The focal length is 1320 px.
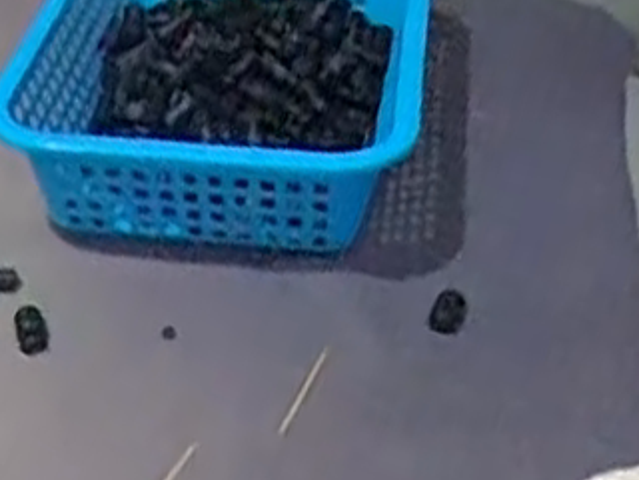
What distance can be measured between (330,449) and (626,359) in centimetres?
97.7

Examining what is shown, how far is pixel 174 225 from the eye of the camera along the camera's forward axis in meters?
0.69

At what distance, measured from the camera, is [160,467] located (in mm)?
569

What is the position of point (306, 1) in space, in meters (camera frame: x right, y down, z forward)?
(-0.008, -0.140, 0.779)

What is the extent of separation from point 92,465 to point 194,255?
166 millimetres

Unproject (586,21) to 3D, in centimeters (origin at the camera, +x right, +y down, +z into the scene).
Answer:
(19.0, -15.7, 98.0)

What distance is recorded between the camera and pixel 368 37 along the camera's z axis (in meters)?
0.76

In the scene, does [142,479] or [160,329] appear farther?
[160,329]

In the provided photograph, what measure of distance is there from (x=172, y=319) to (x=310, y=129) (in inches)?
5.94

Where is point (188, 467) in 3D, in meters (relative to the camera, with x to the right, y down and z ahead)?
(-0.055, 0.096, 0.554)

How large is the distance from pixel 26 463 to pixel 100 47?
31.6cm

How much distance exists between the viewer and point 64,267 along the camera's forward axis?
68.6cm

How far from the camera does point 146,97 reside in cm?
75.9

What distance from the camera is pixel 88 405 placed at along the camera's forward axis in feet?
1.98

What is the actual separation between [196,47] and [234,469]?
0.984 ft

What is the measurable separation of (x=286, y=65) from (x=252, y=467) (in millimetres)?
279

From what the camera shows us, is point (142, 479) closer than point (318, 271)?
Yes

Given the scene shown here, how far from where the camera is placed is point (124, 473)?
57.0cm

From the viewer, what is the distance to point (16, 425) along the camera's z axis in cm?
59.3

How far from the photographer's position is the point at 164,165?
0.66 meters
